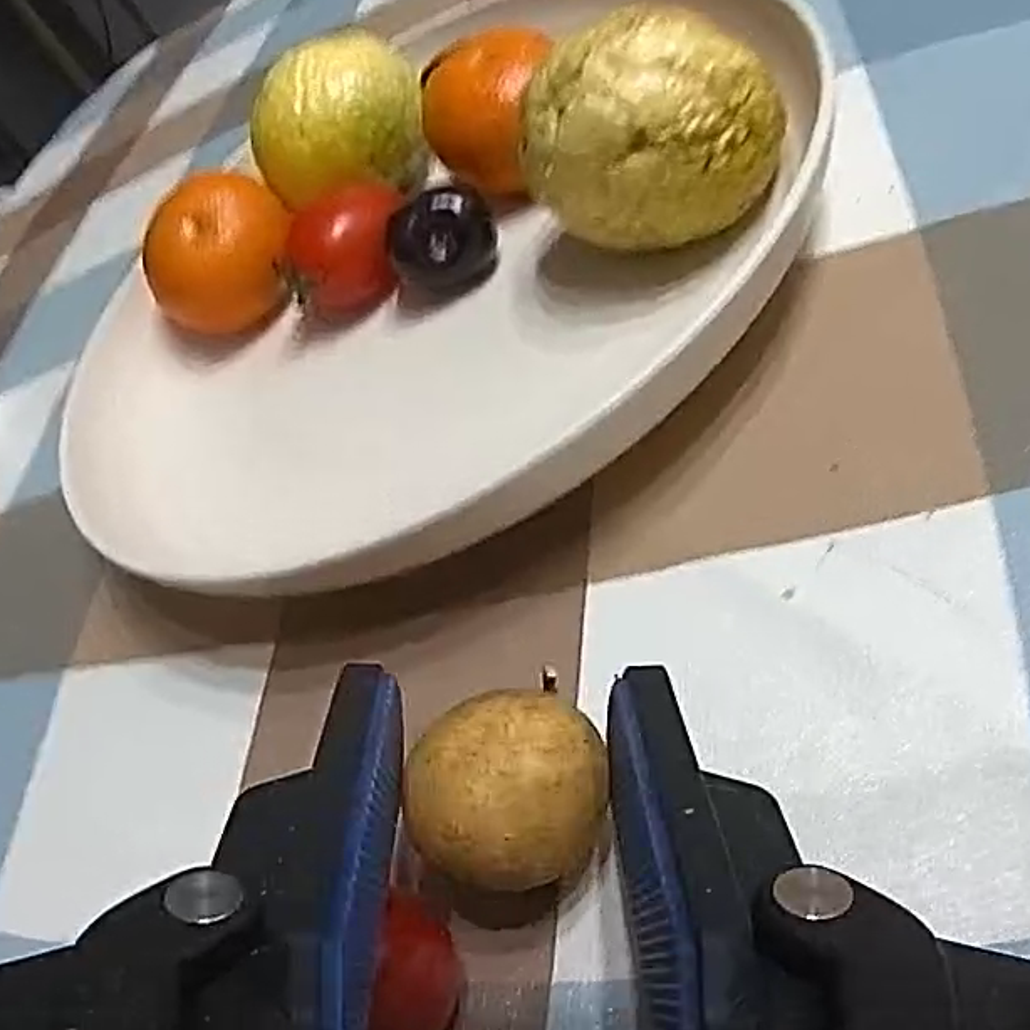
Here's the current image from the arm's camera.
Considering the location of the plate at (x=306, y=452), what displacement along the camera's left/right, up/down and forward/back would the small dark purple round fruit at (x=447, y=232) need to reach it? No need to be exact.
left 3 cm, then down 5 cm, then forward 0 cm
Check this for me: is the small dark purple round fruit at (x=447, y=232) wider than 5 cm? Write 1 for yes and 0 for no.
0
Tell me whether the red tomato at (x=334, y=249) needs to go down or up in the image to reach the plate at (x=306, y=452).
down
